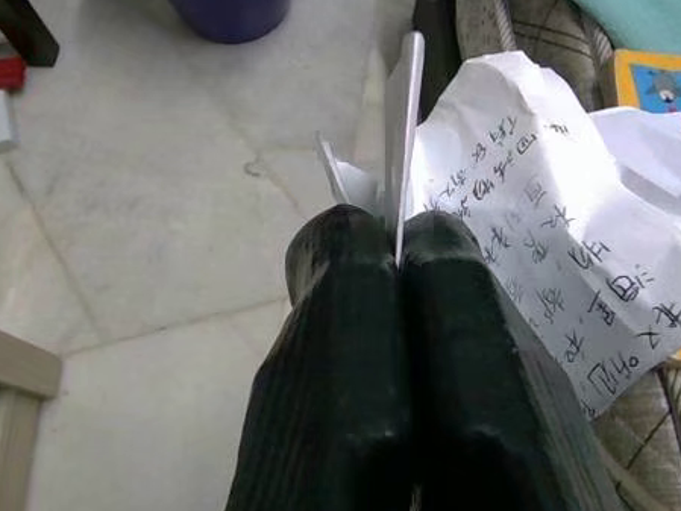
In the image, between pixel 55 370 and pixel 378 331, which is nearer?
pixel 378 331

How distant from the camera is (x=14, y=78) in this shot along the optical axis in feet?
2.852

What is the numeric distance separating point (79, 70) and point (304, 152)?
1.214 ft

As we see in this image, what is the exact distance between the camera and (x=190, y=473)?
0.719 m

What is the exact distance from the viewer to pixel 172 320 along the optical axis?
0.782 meters

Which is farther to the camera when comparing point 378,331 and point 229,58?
point 229,58

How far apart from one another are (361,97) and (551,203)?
0.823 metres

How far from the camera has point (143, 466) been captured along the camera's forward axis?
722 mm

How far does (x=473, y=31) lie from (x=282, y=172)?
42.8 cm

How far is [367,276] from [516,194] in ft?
0.171

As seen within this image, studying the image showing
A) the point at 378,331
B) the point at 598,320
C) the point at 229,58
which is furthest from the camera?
the point at 229,58

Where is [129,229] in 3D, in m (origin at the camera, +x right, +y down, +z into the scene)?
(-0.284, -0.035, 0.824)

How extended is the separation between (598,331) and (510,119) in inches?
1.59

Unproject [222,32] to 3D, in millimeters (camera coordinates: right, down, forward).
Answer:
(-176, -330, 888)

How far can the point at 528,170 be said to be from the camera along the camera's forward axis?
109 mm

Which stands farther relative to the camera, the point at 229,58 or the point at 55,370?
the point at 229,58

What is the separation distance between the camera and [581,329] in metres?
0.103

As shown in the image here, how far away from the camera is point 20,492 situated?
69.2cm

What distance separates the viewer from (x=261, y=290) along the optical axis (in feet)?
2.612

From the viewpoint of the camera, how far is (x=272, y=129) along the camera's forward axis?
34.54 inches

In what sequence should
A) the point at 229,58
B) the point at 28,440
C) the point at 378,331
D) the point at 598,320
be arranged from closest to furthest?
the point at 378,331
the point at 598,320
the point at 28,440
the point at 229,58

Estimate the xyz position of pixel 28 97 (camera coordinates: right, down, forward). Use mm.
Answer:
(-463, -233, 889)

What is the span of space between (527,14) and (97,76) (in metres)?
0.705
